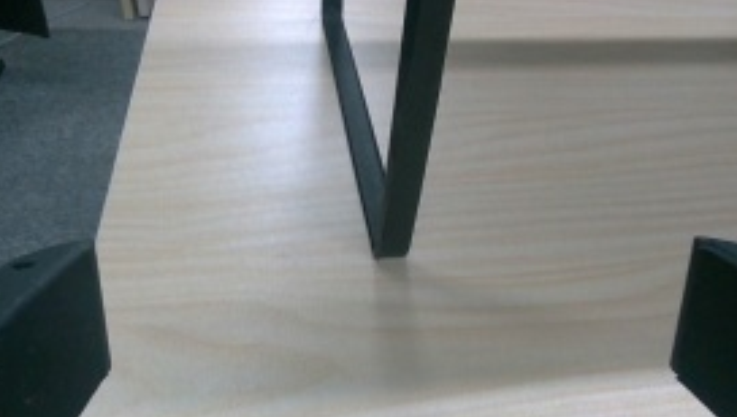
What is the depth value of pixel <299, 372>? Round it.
19 cm

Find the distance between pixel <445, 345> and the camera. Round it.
20 cm

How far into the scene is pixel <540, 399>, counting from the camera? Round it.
19 cm

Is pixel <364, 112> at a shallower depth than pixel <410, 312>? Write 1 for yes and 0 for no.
0

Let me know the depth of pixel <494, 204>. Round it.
25 cm

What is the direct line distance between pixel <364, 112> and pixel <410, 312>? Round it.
11 cm

